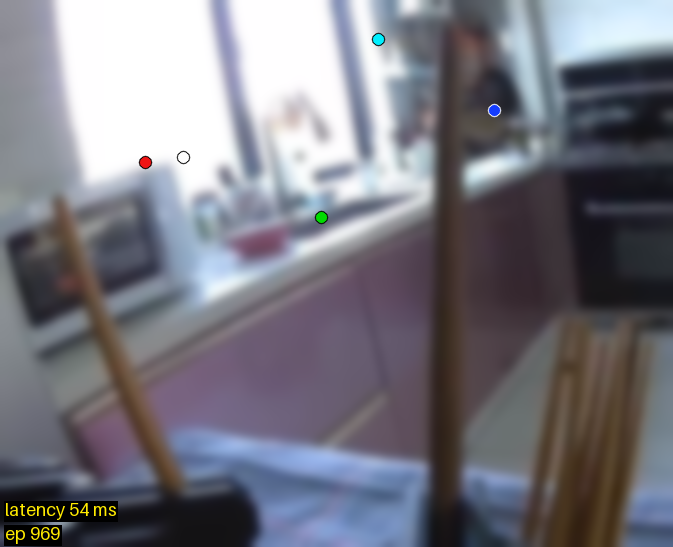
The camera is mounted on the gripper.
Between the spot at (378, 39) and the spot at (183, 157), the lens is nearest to the spot at (183, 157).
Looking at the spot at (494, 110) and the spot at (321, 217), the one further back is the spot at (494, 110).
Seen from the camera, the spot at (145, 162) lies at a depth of 5.3 ft.
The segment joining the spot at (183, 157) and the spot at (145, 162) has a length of 0.5 ft.
